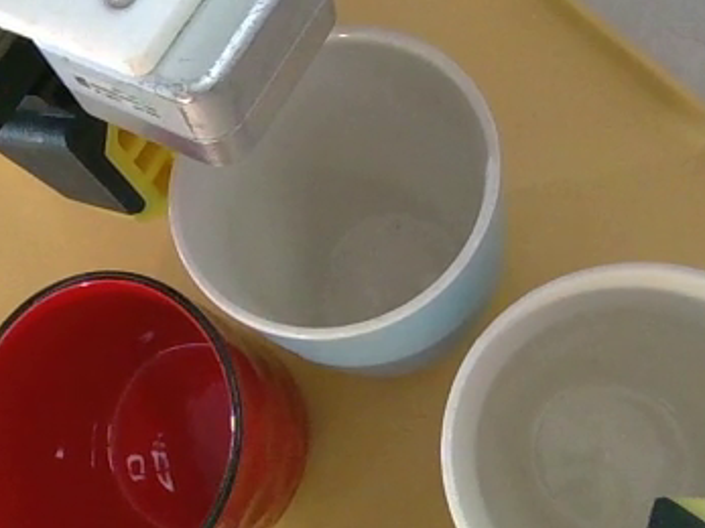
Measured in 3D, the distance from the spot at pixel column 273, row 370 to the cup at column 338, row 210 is 0.059 m.
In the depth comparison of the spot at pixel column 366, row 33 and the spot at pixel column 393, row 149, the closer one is the spot at pixel column 366, row 33.
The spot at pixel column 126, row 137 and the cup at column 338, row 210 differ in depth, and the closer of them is the spot at pixel column 126, row 137.
